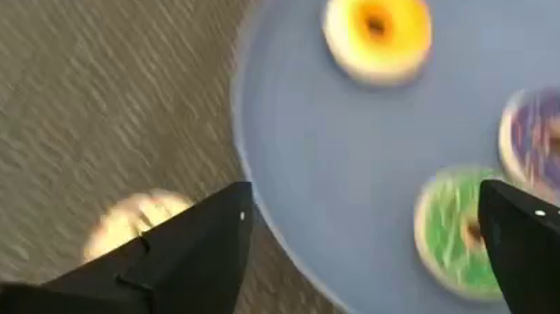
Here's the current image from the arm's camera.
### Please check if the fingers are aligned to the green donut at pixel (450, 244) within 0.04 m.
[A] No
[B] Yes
[A] No

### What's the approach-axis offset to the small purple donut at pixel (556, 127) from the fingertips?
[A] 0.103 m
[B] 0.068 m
[B] 0.068 m

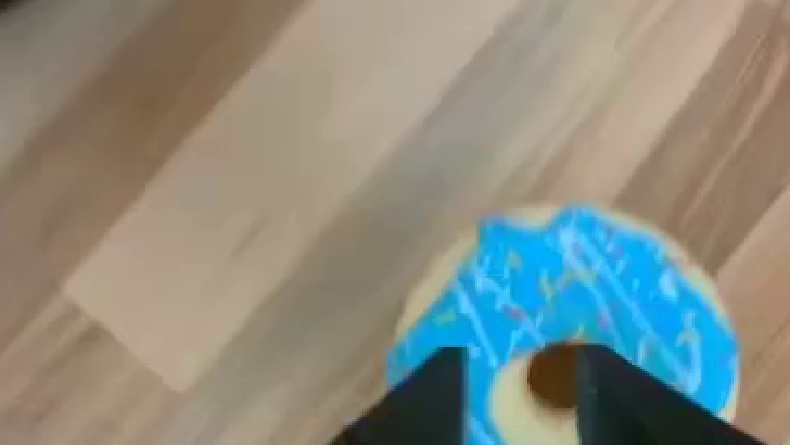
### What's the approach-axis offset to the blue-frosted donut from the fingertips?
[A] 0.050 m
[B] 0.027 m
[A] 0.050 m

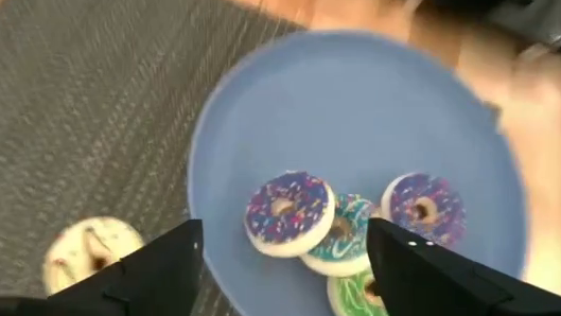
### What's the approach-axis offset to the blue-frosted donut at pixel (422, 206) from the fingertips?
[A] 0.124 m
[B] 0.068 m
[B] 0.068 m

